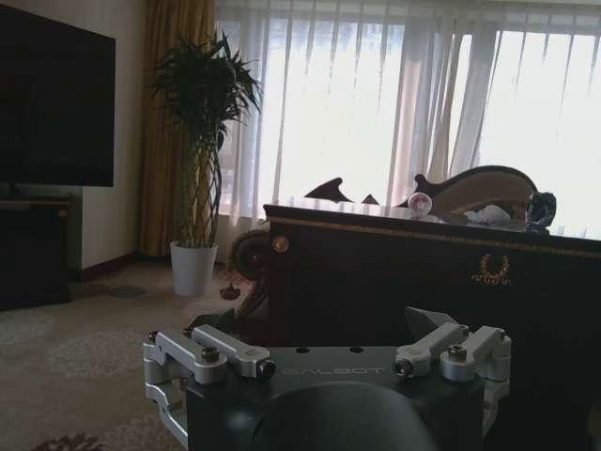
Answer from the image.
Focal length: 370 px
[request] Depth to point x=118, y=326, please.
[reply] 2.0 m
[request] Measure the straight-line distance from point x=138, y=191 to point x=118, y=326.
[reply] 1.5 m
[request] Is point x=225, y=113 in front of the bottle at x=419, y=202, as seen from the camera?
[reply] No
[request] What is the true 3D distance from the bottle at x=419, y=202 to point x=563, y=32?
[reply] 2.8 m
[request] Checking: how far is point x=225, y=113 from point x=454, y=82?
[reply] 1.8 m
[request] Depth of point x=138, y=191 from the viewer?
[reply] 3.2 m
